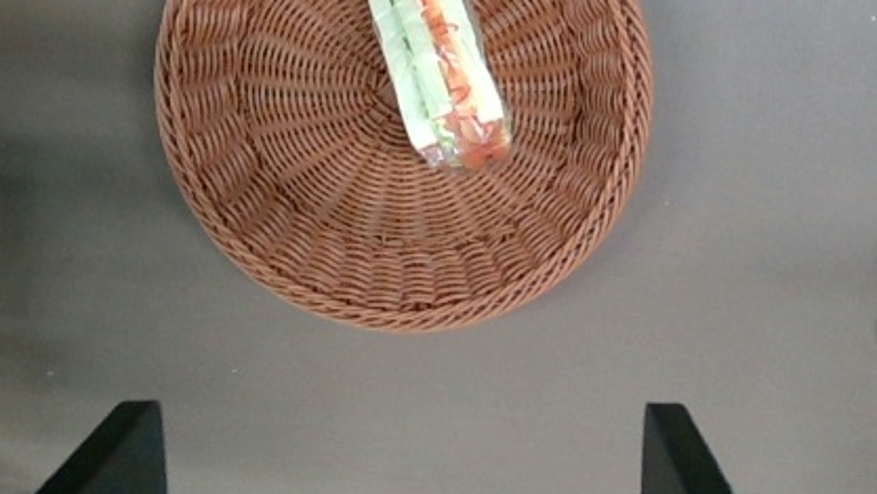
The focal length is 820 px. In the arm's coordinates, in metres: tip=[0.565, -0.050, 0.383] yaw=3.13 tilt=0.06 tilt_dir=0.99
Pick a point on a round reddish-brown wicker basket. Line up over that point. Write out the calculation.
Round reddish-brown wicker basket: at (293, 162)
Spot straight below the gripper: (458, 150)
Offset right in the image ≈ -0.114 m
Offset up in the image ≈ -0.032 m
Image right, in the arm's axes = (cos(yaw), sin(yaw)) = (cos(3.13), sin(3.13)) = (-1.000, 0.012)
Image up, in the arm's axes = (-sin(yaw), cos(yaw)) = (-0.012, -1.000)
Move = offset right × image right + offset up × image up = -0.114 × (-1.000, 0.012) + (-0.032) × (-0.012, -1.000) = (0.114, 0.031) m
New position = tip + move = (0.565, -0.050) + (0.114, 0.031) = (0.679, -0.019) m
Distance to move = √(0.114² + 0.031²) = 0.118 m
Lined up to begin with (within 0.02 m)? 0.118 ≥ 0.02, so no
